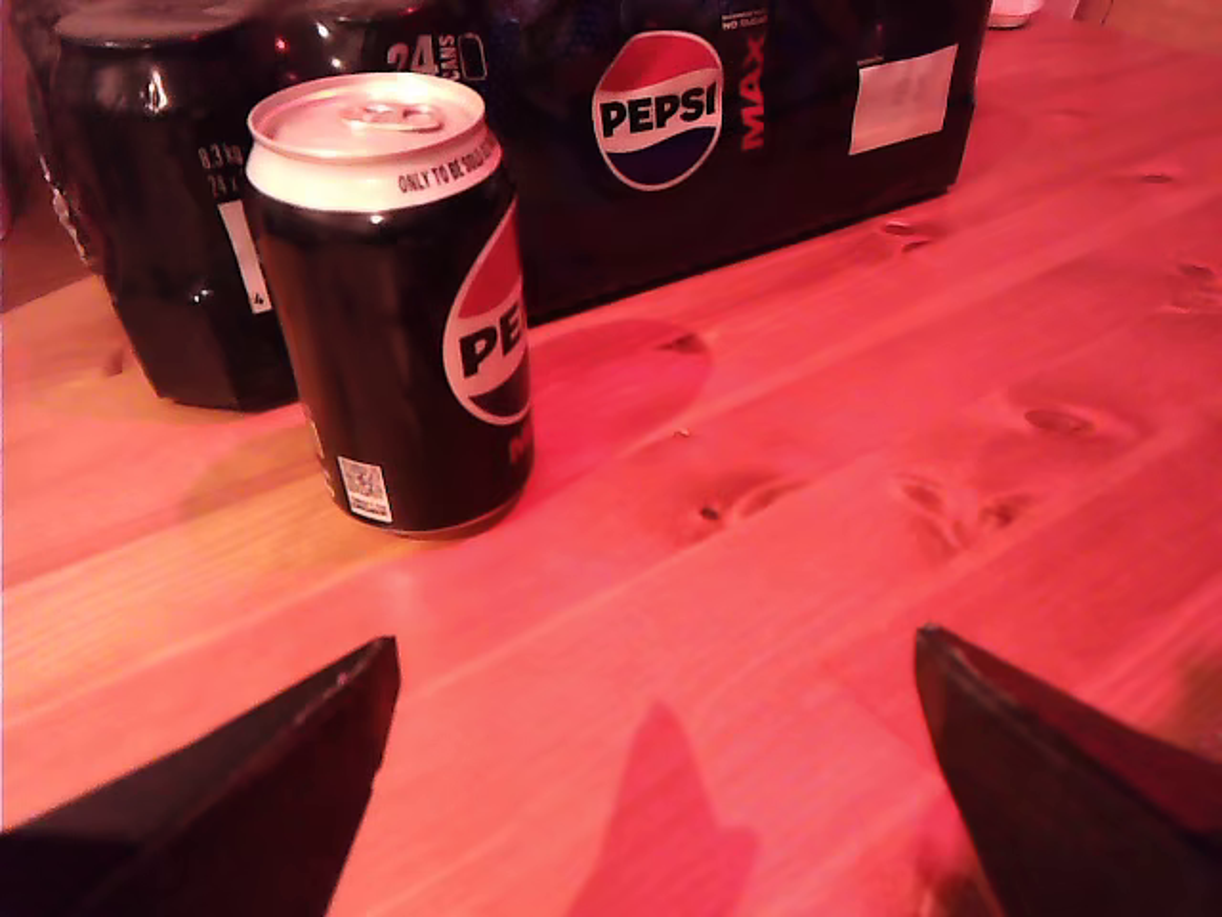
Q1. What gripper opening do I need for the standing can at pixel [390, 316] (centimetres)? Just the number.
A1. 6.1

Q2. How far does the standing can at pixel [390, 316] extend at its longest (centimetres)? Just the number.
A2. 12.4

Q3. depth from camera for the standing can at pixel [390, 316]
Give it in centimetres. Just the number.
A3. 20.3

